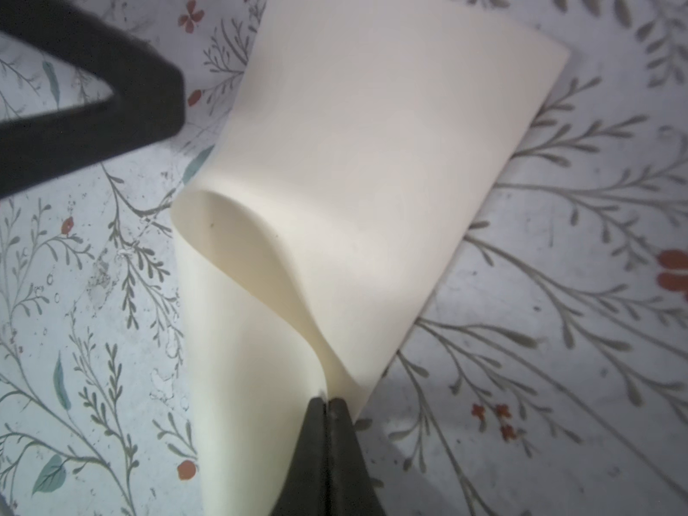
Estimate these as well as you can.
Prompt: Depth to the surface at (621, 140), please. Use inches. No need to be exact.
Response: It's roughly 3 inches from the lens.

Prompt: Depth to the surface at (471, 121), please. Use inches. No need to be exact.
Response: It's roughly 3 inches from the lens.

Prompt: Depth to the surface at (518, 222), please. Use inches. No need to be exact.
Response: It's roughly 3 inches from the lens.

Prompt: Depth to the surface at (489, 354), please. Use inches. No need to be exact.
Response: It's roughly 3 inches from the lens.

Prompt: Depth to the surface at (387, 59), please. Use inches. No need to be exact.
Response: It's roughly 4 inches from the lens.

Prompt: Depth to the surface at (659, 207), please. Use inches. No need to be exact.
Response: It's roughly 3 inches from the lens.

